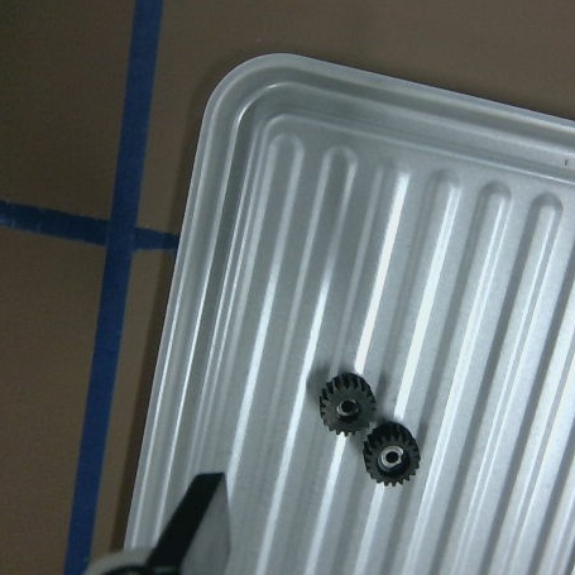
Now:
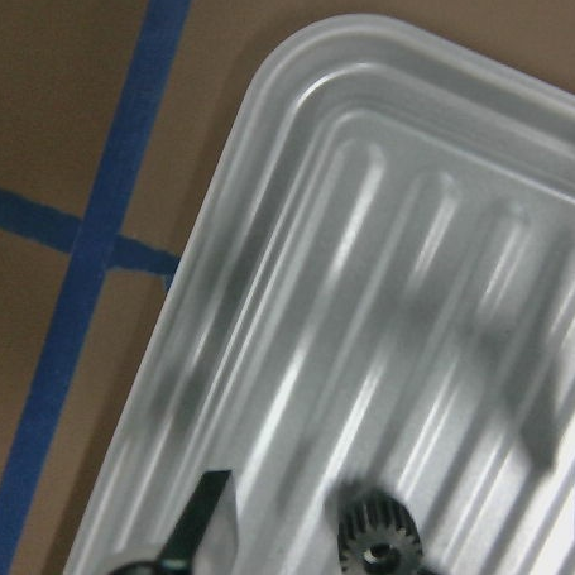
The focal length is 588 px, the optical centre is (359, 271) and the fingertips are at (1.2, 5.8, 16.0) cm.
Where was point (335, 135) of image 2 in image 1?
[268, 135]
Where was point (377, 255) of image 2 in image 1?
[310, 210]
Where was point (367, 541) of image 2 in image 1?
[336, 400]
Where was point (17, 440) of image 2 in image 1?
[92, 378]
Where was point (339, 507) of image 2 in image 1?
[317, 386]
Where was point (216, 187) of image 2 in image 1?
[195, 184]
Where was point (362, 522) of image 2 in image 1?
[331, 388]
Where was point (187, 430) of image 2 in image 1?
[206, 351]
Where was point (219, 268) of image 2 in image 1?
[207, 238]
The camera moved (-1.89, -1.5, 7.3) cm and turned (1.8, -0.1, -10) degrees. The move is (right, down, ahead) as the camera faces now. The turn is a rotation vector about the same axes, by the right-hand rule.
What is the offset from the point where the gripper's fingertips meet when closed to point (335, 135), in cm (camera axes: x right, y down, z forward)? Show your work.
Match in image 1: (268, 135)
Lens distortion: small
With the camera's turn undone = (268, 135) rotated by (-1.8, 0.1, 10) degrees = (293, 141)
Shift in x = 293 - 335 = -42 px
Pixels from centre = 293 - 359 = -66 px
Depth = (focal length · move right - pixels from centre · move ahead) / shift = (588 · (-1.89) - (-66) · 7.3) / (-42) = (-1111.32 - (-481.8)) / (-42) = -629.52 / (-42) = 15.0 cm
Right of the camera = (x - centre x) · depth / focal length = (335 - 359) · 15.0 / 588 = -0.6 cm
Down from the camera = (y - centre y) · depth / focal length = (135 - 271) · 15.0 / 588 = -3.5 cm
Offset = (right, down, depth) - fingertips = (-0.6, -3.5, 15.0) - (1.2, 5.8, 16.0) = (-1.8, -9.3, -1.0) cm
If I closed now, would that point be between the fingertips? no
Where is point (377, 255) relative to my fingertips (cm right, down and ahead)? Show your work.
Match in image 1: (310, 210)
Lens distortion: small
With the camera's turn undone = (310, 210) rotated by (-1.8, 0.1, 10) degrees = (321, 221)
Shift in x = 321 - 377 = -56 px
Pixels from centre = 321 - 359 = -38 px
Depth = (focal length · move right - pixels from centre · move ahead) / shift = (588 · (-1.89) - (-38) · 7.3) / (-56) = (-1111.32 - (-277.4)) / (-56) = -833.92 / (-56) = 14.9 cm
Right of the camera = (x - centre x) · depth / focal length = (377 - 359) · 14.9 / 588 = 0.5 cm
Down from the camera = (y - centre y) · depth / focal length = (255 - 271) · 14.9 / 588 = -0.4 cm
Offset = (right, down, depth) - fingertips = (0.5, -0.4, 14.9) - (1.2, 5.8, 16.0) = (-0.7, -6.2, -1.1) cm
If I closed now, would that point be between the fingertips? no
